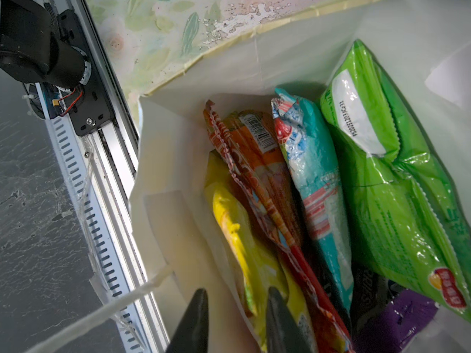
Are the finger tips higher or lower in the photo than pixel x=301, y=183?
The finger tips are lower in the photo.
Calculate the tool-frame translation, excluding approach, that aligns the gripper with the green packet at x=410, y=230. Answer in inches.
Aligning the claw with the green packet at x=410, y=230 in the end effector's frame takes 4.4 in to the right and 0.8 in down.
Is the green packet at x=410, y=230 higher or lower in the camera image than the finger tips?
The green packet at x=410, y=230 is higher in the camera image.
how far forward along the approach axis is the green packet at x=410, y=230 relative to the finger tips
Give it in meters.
The forward offset of the green packet at x=410, y=230 from the gripper's fingertips along the gripper's pointing direction is 0.059 m.
